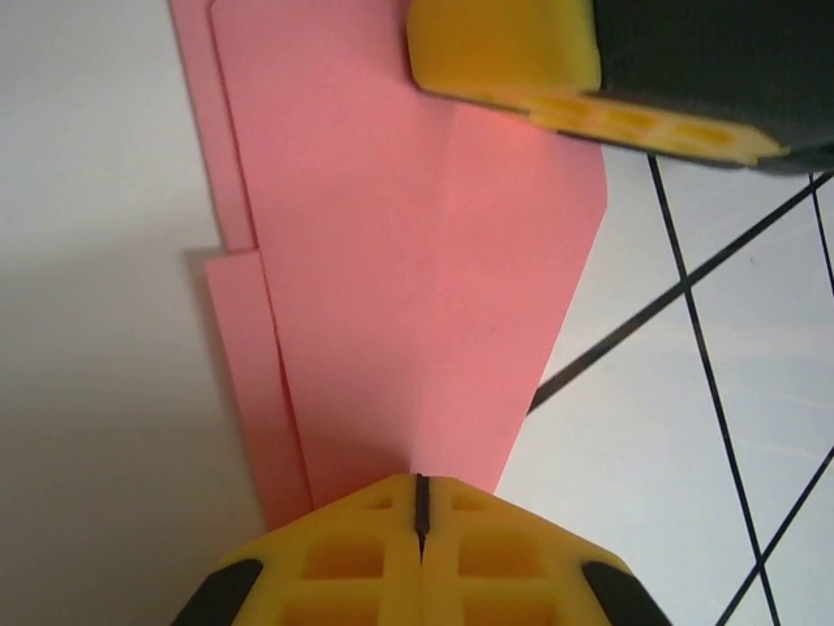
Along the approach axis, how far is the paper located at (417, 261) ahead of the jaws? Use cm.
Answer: 2.5 centimeters
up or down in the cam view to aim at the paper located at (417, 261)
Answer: up
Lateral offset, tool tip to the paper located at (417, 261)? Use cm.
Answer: left by 0.1 centimeters
